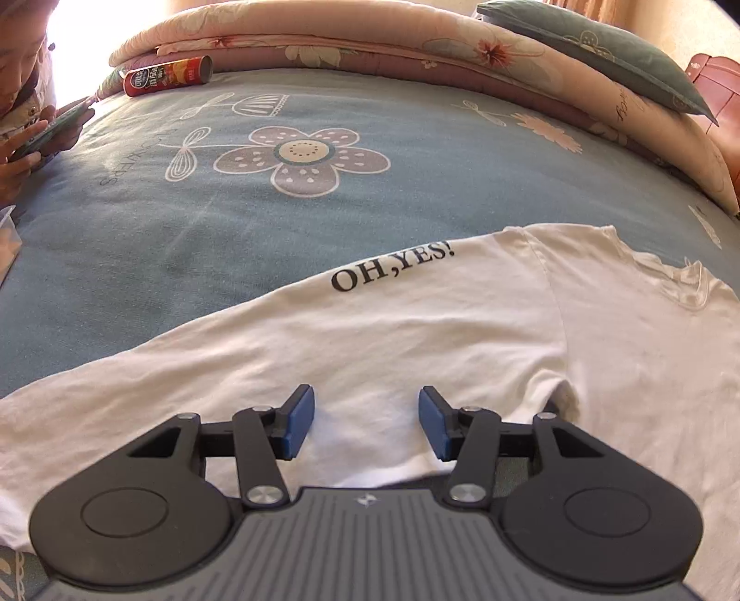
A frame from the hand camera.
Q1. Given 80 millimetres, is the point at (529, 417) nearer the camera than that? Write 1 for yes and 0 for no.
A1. 0

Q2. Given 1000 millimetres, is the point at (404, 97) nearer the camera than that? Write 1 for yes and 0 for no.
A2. 1

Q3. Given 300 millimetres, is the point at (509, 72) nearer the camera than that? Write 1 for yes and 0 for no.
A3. 0

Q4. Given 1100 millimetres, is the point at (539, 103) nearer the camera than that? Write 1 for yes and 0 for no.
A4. 1

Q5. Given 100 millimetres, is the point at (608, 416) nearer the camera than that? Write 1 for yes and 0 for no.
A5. 0

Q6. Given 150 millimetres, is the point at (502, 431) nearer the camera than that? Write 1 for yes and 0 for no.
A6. 1

